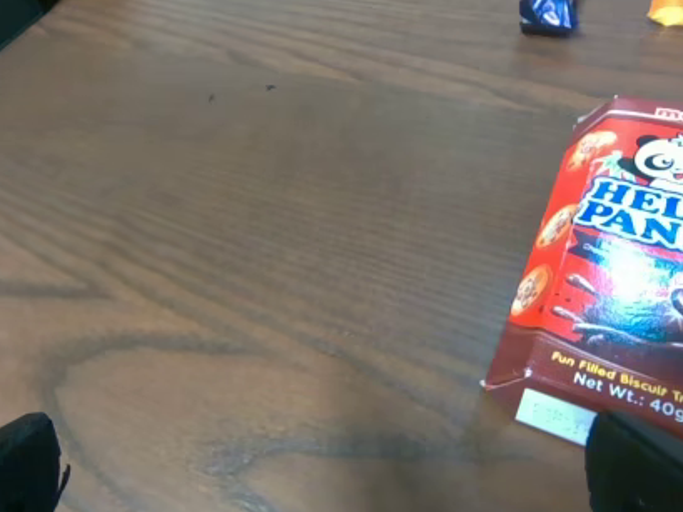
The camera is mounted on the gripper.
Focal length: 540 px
Looking at pixel (618, 499) and pixel (227, 57), what sits nearer the lens is pixel (618, 499).
For pixel (640, 29) versus pixel (54, 42), closer to the camera is pixel (640, 29).
Between pixel (304, 0) and pixel (618, 499), the distance is 38.5 centimetres.
Pixel (650, 322) and pixel (304, 0) differ in depth, and the closer of them is pixel (650, 322).
The distance of pixel (640, 29) from pixel (39, 427) is about 36.6 centimetres.
Measured point to point, pixel (227, 57) and pixel (54, 42) are 15.4 centimetres apart.
The range from the camera to pixel (39, 427) is 8.9 centimetres.
